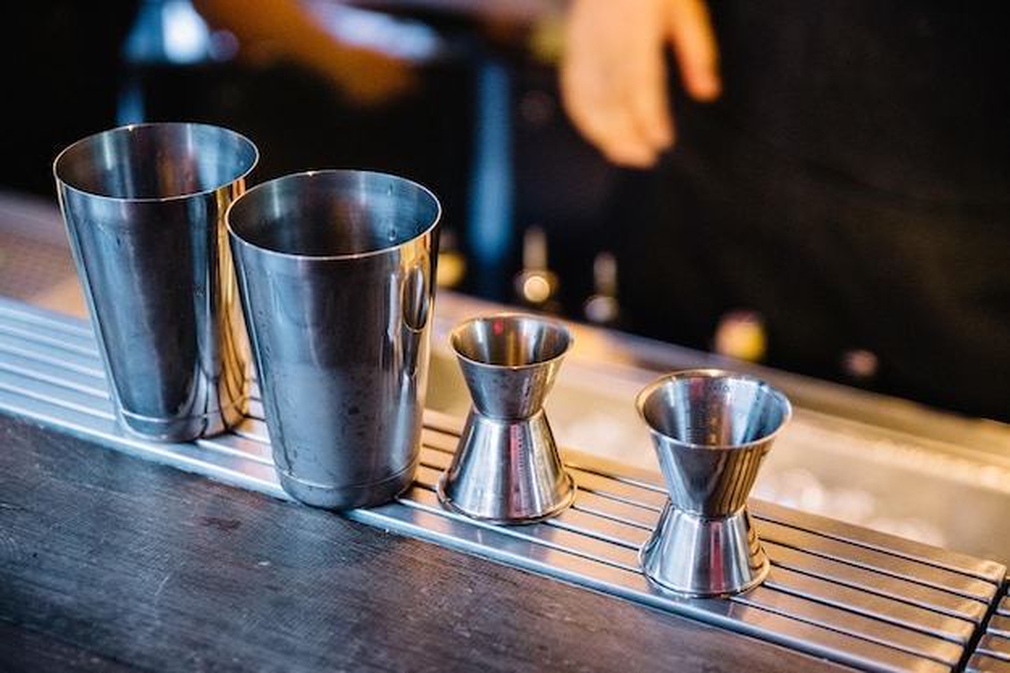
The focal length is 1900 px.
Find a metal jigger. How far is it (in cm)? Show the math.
Pixel: (709, 478)
Edge pixels: (701, 596), (715, 370)
Apparent size = sqrt((715 - 701)^2 + (596 - 370)^2) = 226 px
True size: about 8.6 cm
Distance from the camera = focal length * true size / apparent size = 1900 * 8.6 / 226 = 72.3 cm
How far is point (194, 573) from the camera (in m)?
0.74
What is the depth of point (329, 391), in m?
0.73
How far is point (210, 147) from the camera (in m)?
0.82
